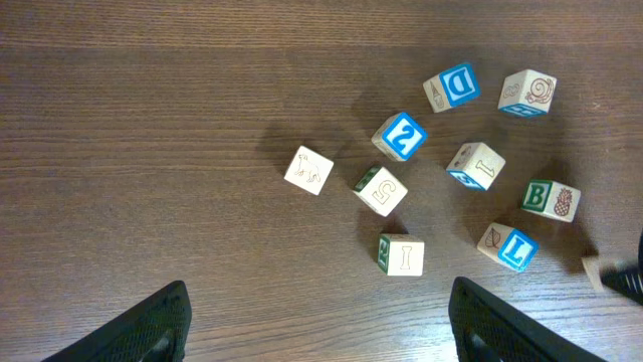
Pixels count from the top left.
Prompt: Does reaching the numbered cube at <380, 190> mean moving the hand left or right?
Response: right

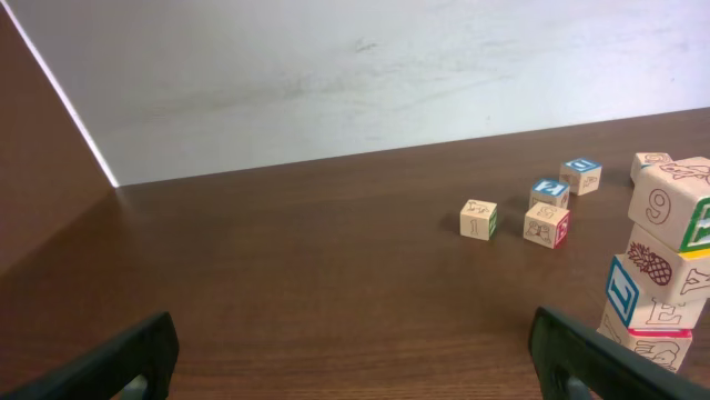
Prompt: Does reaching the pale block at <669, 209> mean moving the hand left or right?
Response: right

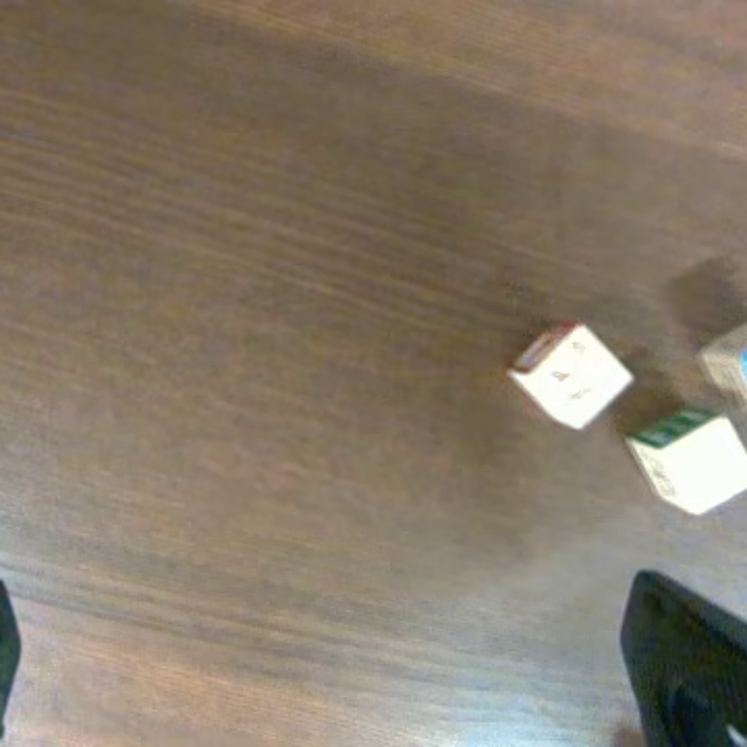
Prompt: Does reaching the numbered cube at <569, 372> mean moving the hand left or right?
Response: right

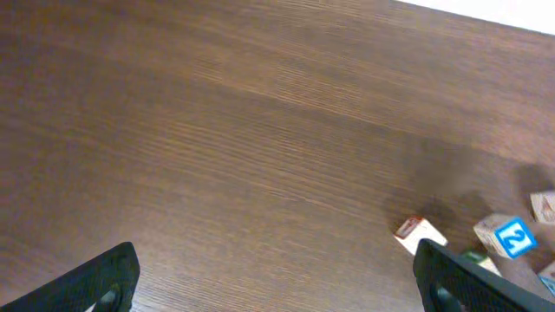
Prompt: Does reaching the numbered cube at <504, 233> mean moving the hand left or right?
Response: right

